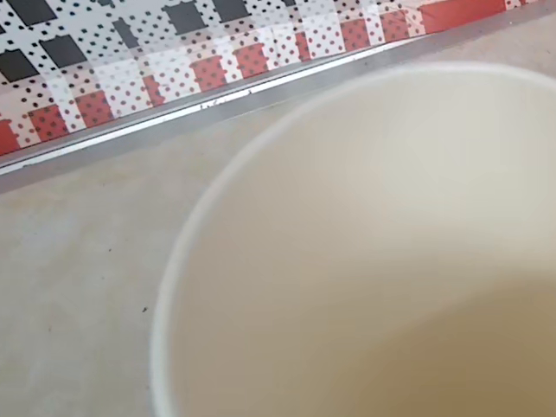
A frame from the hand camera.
### Next: the point at (x=15, y=102) or the point at (x=76, y=360), which is closer to the camera? Return JSON.
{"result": "point at (x=76, y=360)"}

### Next: the point at (x=246, y=28) or the point at (x=135, y=350), which is closer to the camera? Return JSON.
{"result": "point at (x=135, y=350)"}

### How far back from the lens is the point at (x=37, y=17) (millimetres)? Return JSON.
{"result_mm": 453}

### What is the distance between the camera and the point at (x=271, y=35) (millimetres)? Return JSON.
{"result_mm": 463}

### Could you work out the distance between the point at (x=15, y=102) and the point at (x=135, y=350) (millimetres)? Return JSON.
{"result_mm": 236}

### is the point at (x=62, y=66) further away than 380 mm from cam
Return JSON.
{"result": true}

### Roughly how far is the point at (x=62, y=66) from the point at (x=271, y=35) in the actual scene (millimetres)? Return JSON.
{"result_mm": 139}

### Find the distance between the point at (x=246, y=28) and the point at (x=37, y=17). (Unit: millimetres) Return JSON.
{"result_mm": 126}

